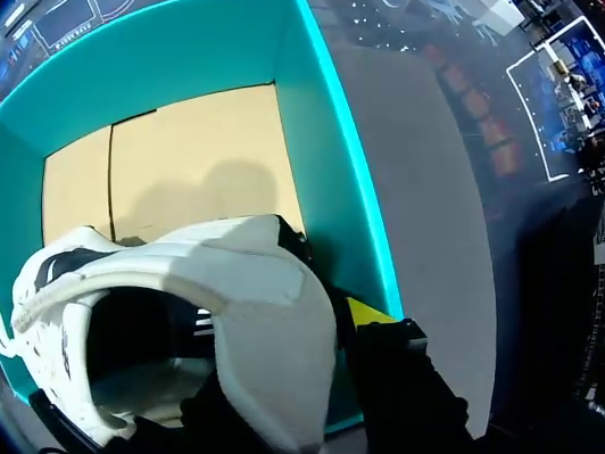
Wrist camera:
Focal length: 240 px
The range from the camera to the point at (348, 279) is 15 cm.
The range from the camera to the point at (264, 18) is 15 cm.
The range from the camera to the point at (478, 256) is 29 cm.
The range from the camera to the point at (176, 51) is 15 cm.
